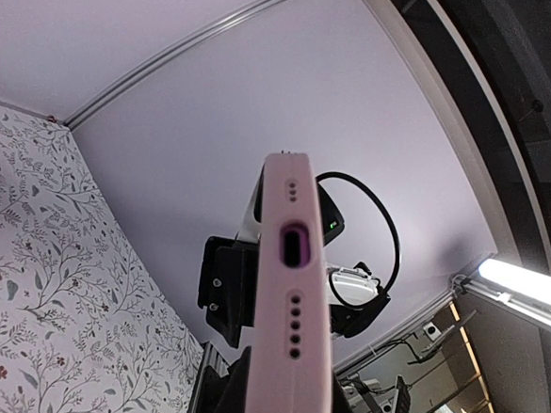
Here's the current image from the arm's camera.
| spatial distance point (144, 17) to point (440, 245) (cm) | 100.1 |
| range offset point (510, 187) behind point (144, 17) (cm) | 163.1 |
| point (440, 245) distance from viewpoint (cm) | 88.5 |
| distance from camera to point (65, 382) (cm) | 31.3 |
